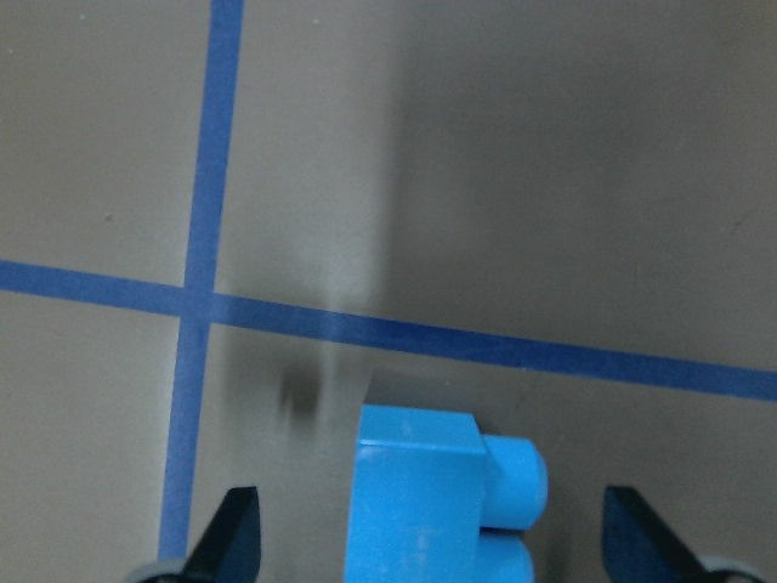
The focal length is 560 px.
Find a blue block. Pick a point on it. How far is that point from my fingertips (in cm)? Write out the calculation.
Where the fingertips would meet: at (435, 495), depth ≈ 16.0 cm
Blue block: at (432, 480), depth ≈ 15.9 cm
Forward = object depth − fingertip depth = 15.9 − 16.0 = -0.1 cm
Right of the fingertips ≈ -0.1 cm
Down from the fingertips ≈ -0.5 cm
Total distance = √(forward² + right² + down²) = √((-0.1)² + (-0.1)² + (-0.5)²) = 0.5 cm
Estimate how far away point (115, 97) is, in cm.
17.9
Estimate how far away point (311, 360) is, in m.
0.19
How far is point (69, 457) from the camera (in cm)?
19.4
